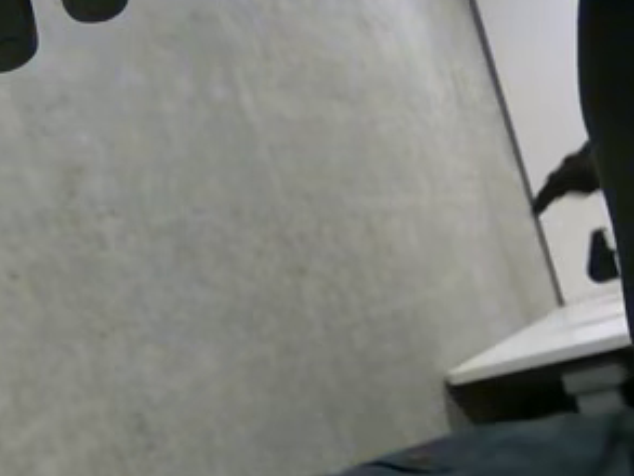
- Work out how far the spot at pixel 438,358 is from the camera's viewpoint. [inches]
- 69.9 in
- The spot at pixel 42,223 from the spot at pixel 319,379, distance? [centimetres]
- 56.7 cm
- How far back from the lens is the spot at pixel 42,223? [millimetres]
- 919 mm
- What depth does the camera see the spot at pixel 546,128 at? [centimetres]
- 262.6 cm
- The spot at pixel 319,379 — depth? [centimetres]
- 133.2 cm
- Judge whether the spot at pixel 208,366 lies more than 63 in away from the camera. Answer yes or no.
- no
